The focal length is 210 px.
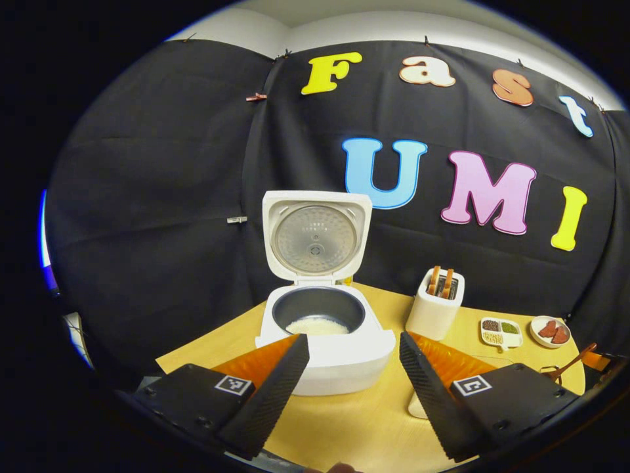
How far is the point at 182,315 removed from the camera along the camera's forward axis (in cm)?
78.6

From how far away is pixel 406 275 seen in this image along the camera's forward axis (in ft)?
2.46

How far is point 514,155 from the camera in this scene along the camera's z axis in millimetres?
418

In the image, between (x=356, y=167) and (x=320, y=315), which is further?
(x=356, y=167)

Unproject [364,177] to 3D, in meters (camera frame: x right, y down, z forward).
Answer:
(0.187, -0.265, 0.773)

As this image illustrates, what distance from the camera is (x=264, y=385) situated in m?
0.07

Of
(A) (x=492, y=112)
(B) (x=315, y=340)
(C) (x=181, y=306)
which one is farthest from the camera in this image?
(C) (x=181, y=306)

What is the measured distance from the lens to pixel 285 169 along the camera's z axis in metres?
0.92

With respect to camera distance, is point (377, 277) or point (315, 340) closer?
point (315, 340)

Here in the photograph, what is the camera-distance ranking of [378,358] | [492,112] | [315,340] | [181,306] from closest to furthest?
1. [378,358]
2. [315,340]
3. [492,112]
4. [181,306]

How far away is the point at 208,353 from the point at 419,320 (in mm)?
570

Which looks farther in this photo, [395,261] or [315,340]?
[395,261]

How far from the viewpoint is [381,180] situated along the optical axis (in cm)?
74.2

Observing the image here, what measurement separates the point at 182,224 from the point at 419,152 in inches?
38.92

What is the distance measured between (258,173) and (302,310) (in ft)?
2.54

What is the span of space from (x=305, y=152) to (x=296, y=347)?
2.961 feet

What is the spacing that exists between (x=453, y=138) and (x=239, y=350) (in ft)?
3.31

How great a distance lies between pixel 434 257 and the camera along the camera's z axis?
683 mm

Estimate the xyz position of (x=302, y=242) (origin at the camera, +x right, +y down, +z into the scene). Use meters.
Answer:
(-0.031, 0.016, 0.493)

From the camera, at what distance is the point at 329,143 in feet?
2.67

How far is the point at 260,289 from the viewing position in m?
1.07

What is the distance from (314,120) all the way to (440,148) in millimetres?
568

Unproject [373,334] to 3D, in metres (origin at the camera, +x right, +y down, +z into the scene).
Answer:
(0.086, 0.177, 0.290)
